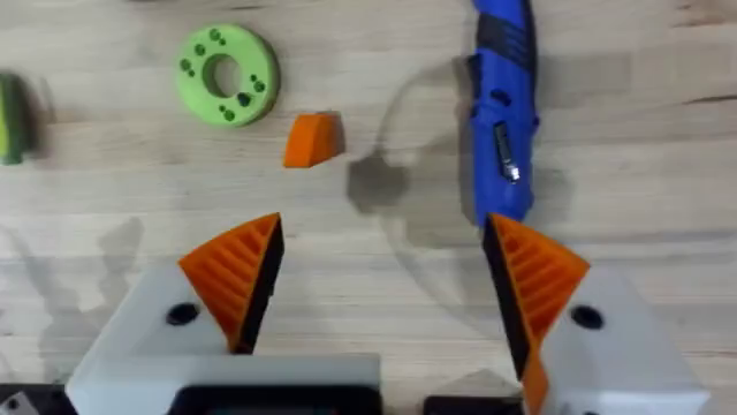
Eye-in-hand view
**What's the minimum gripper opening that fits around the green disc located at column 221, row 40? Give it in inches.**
3.5

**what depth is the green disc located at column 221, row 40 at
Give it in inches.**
14.3

